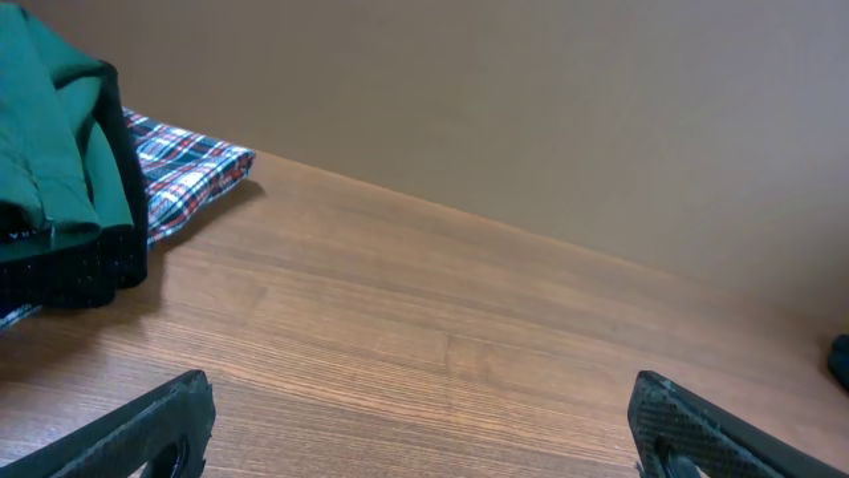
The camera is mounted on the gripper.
Q: left or right of the jaws: the green cloth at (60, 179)
A: left
Q: In the approach direction, what's the distance between the fingertips and the green cloth? Give it in m. Leave out the unit.
A: 0.175
